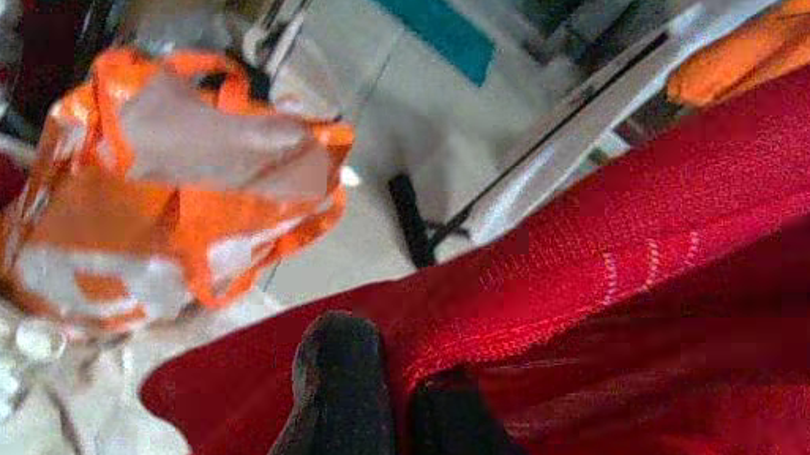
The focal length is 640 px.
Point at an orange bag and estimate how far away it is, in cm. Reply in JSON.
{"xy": [171, 188], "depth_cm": 62.0}
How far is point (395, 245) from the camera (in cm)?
127.4
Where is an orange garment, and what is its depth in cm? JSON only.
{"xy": [785, 40], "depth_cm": 118.2}
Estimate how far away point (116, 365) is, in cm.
79.4
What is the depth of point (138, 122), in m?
0.720
